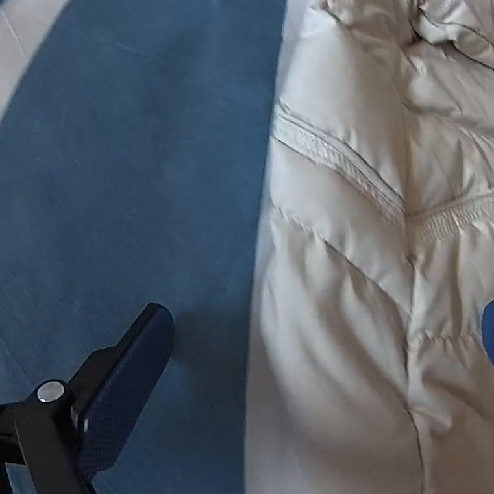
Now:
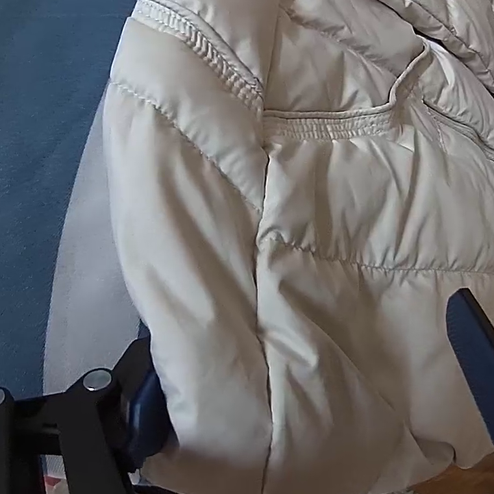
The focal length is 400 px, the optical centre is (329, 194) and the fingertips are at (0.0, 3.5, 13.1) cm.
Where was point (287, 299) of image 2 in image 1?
[430, 382]
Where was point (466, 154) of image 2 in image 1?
out of view
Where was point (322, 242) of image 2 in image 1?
[457, 326]
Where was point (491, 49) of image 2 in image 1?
out of view
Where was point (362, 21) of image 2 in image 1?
[469, 95]
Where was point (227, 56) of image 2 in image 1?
[373, 179]
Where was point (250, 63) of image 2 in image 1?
[392, 181]
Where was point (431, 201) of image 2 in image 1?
out of view
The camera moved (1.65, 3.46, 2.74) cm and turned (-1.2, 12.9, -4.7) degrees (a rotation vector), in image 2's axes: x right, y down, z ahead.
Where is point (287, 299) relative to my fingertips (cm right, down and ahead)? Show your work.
Match in image 1: (430, 382)
Lens distortion: too large to triangulate
Estimated depth ≈ 10.1 cm
Right of the camera = (x - centre x) * depth / focal length = (287 - 329) * 10.1 / 400 = -1.1 cm
Down from the camera = (y - centre y) * depth / focal length = (299 - 194) * 10.1 / 400 = 2.7 cm
Offset = (right, down, depth) - fingertips = (-1.1, 2.7, 10.1) - (0.0, 3.5, 13.1) = (-1.1, -0.8, -3.0) cm
Between the fingers? maybe
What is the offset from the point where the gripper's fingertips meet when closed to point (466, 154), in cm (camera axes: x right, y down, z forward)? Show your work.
Match in image 1: out of view, so can't triangulate
Estimated depth ≈ 21.8 cm
Right of the camera ≈ 7.8 cm
Down from the camera ≈ -2.3 cm
Offset = (right, down, depth) - fingertips = (7.8, -2.3, 21.8) - (0.0, 3.5, 13.1) = (7.8, -5.8, 8.7) cm
Between the fingers? no
